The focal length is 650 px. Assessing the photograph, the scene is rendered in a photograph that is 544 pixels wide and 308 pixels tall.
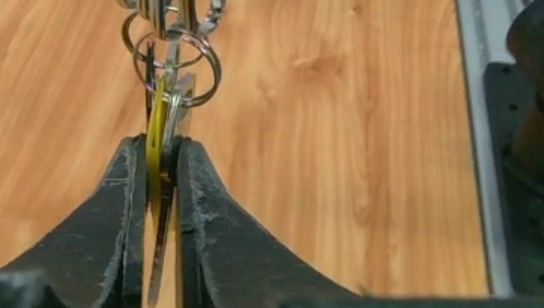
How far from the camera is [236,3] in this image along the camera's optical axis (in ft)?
1.915

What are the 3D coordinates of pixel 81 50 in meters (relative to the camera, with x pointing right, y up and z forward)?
(-0.162, 0.088, 0.532)

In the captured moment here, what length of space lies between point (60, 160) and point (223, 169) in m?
0.118

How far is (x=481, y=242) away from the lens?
44.9cm

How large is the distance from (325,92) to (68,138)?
20.3 cm

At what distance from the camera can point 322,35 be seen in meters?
0.565

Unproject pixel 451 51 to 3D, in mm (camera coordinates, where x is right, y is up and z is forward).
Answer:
(146, 86, 562)

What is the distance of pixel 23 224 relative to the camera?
42.5cm

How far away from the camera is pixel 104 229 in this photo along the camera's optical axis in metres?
0.092

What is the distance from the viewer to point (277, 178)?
0.467 meters

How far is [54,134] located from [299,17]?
0.787 feet

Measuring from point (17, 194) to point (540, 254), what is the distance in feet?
1.119

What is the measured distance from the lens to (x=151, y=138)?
0.427 ft

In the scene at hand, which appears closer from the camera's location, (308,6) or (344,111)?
(344,111)

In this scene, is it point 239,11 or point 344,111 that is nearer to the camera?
point 344,111

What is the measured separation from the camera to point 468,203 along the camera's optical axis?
46.8 cm

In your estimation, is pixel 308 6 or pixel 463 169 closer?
pixel 463 169

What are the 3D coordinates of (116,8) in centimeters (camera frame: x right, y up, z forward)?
(-14.2, 13.2, 57.0)

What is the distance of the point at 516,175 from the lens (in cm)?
46.7

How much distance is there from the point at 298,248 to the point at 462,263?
0.101 m

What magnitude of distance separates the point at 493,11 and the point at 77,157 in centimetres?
38.2
